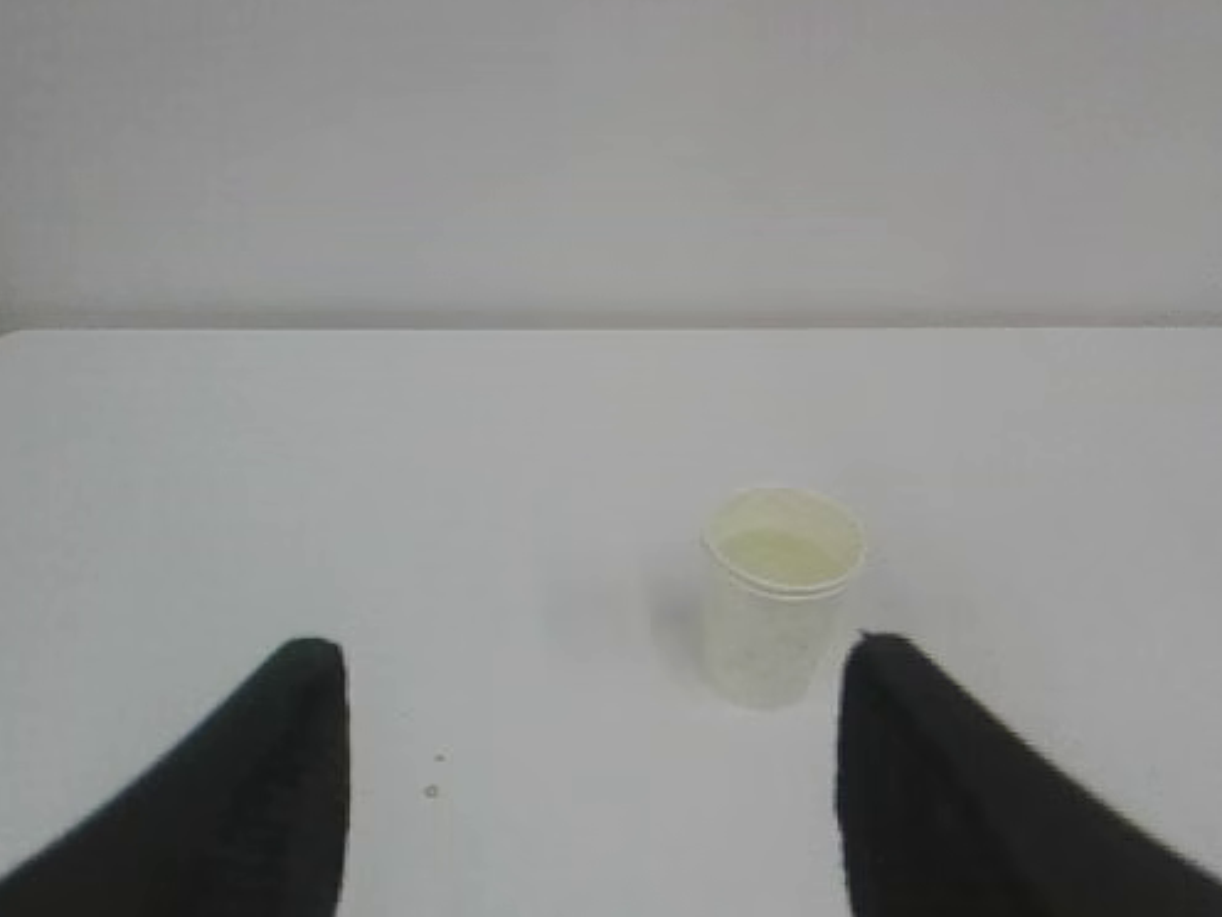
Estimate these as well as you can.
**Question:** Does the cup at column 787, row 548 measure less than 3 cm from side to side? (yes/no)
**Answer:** No

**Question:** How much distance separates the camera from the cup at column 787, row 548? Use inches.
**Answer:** ~23.2 in

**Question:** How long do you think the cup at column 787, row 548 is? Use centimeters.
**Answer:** ~10.0 cm

